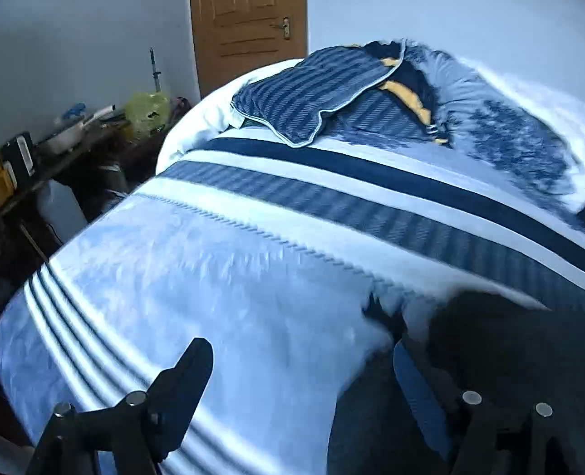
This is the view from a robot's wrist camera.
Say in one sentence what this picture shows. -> A bed with a blue and white striped cover, with dark fabric lying on it and a cluttered table off to the left.
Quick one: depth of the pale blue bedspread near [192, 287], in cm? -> I'd estimate 31.9 centimeters.
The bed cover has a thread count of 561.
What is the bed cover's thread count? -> 561
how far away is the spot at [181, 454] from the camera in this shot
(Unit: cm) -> Depth: 16.8 centimeters.
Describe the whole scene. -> A bed with a pale blue cover and dark and white stripes fills most of the view, with a striped pillow and rumpled fabric towards the back and a dark bundle of fabric at the lower right. A dark table cluttered with items stands to the left, and part of a brown wooden door shows behind the bed. Black gripper parts are visible along the bottom edge.
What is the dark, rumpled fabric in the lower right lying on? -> The bed
